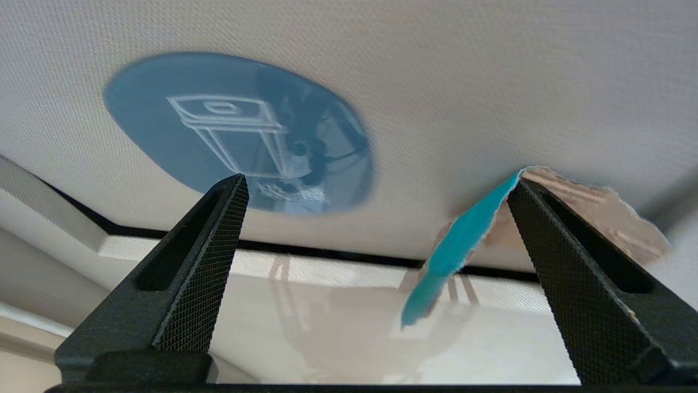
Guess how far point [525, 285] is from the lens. around 20.2 centimeters
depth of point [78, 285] around 28.8 centimeters
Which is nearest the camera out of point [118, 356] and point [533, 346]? point [118, 356]
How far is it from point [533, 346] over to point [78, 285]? around 35.4 centimeters
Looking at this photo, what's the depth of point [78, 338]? around 6.8 centimeters
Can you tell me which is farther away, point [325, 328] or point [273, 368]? point [273, 368]
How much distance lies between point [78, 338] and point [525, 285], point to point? around 20.4 centimeters
